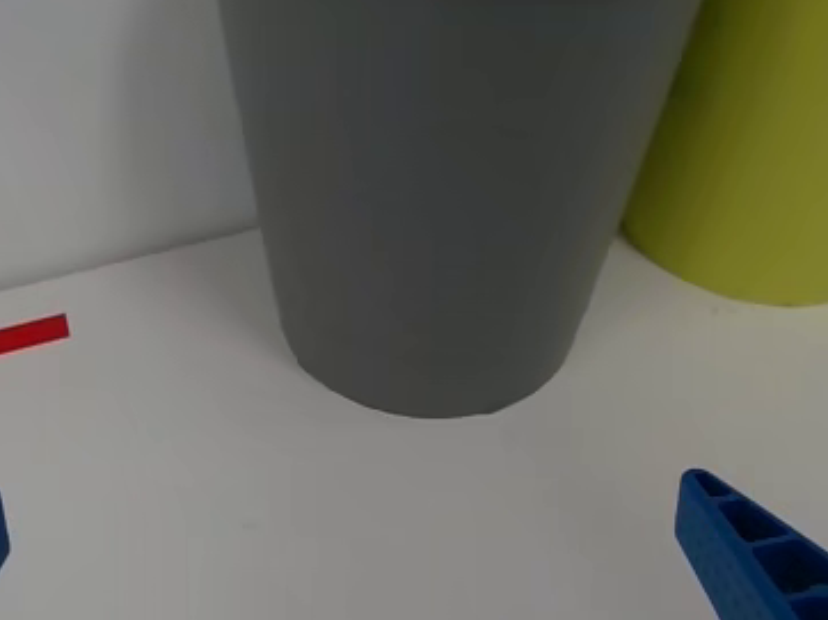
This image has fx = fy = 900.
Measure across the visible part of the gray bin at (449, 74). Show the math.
Actual size ≈ 17.0 cm
Edges: (245, 140), (685, 41)
Size in pixels = √((685 - 245)² + (140 - 41)²) = 451 px
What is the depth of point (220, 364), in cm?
44.3
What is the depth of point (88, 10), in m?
0.413
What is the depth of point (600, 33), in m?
0.278
